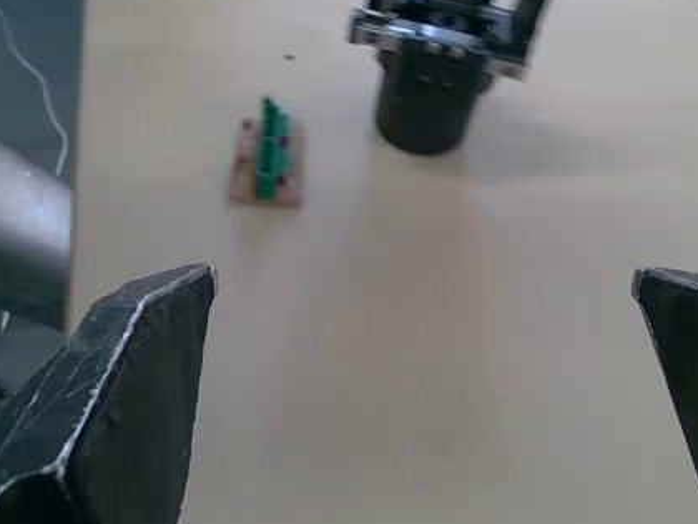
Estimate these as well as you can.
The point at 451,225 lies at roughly 27.6 centimeters from the camera.
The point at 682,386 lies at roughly 9.0 centimeters from the camera.
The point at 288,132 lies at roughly 29.3 centimeters from the camera.
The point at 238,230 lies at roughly 26.1 centimeters from the camera.
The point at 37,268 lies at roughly 47.2 centimeters from the camera.
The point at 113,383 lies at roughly 6.8 centimeters from the camera.
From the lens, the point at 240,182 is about 27.5 centimeters away.
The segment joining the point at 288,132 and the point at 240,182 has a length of 3.5 centimeters.
